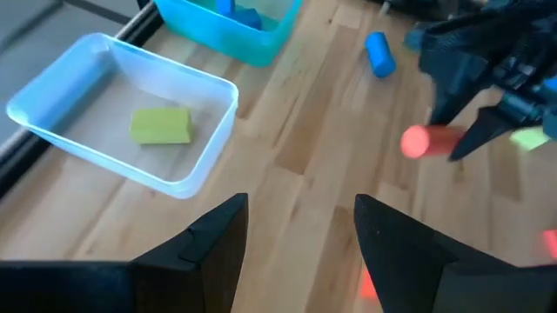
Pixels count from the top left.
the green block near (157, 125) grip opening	0.039 m
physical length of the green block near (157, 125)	0.064 m
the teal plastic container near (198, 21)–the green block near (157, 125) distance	0.162 m
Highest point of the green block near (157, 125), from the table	0.031 m
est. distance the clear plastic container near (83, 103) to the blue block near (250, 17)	0.248 m
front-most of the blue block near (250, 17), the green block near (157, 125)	the green block
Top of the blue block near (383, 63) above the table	0.029 m
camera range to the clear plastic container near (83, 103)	0.332 m
